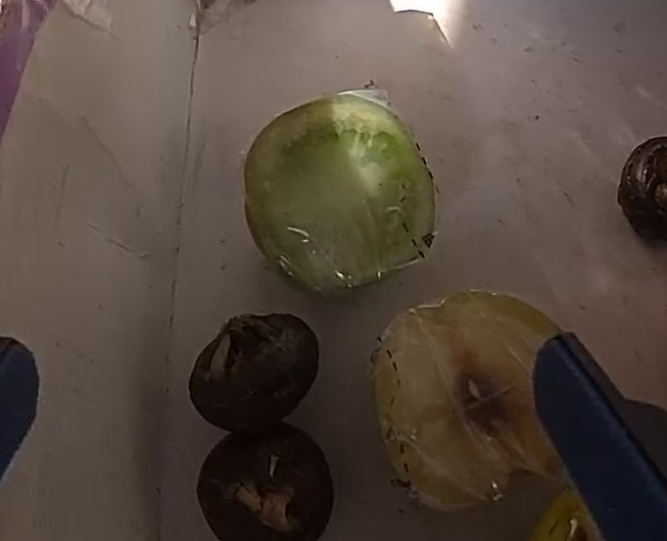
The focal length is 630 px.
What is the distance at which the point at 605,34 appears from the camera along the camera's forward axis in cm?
23.8

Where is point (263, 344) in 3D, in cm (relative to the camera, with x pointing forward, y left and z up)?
(17.7, 2.0, -2.1)

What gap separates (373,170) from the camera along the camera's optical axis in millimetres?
192

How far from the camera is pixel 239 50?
24.7 centimetres

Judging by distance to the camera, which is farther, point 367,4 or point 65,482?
point 367,4

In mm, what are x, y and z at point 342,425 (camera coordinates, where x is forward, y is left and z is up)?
(200, -3, -50)

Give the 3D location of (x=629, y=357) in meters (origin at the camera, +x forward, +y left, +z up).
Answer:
(0.199, -0.101, -0.033)

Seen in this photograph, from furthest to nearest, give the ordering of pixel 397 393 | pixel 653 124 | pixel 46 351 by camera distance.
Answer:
1. pixel 653 124
2. pixel 397 393
3. pixel 46 351

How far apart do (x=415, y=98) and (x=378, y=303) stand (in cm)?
8.2

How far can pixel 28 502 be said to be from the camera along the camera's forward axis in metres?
0.12

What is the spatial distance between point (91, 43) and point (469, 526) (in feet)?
0.60

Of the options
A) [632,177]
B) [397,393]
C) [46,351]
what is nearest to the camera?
[46,351]

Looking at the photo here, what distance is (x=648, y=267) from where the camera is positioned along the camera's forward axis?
20.7 centimetres

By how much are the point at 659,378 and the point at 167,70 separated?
20.5 cm

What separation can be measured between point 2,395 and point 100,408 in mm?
71

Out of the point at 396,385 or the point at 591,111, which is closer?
the point at 396,385

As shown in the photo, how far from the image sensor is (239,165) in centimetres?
23.1

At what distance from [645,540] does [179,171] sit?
19.8cm

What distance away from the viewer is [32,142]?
13.1 centimetres

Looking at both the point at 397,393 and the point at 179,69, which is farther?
the point at 179,69

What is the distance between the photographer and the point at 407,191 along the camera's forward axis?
192 millimetres

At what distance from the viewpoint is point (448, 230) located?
8.58 inches

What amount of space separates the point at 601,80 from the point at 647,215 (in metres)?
0.07
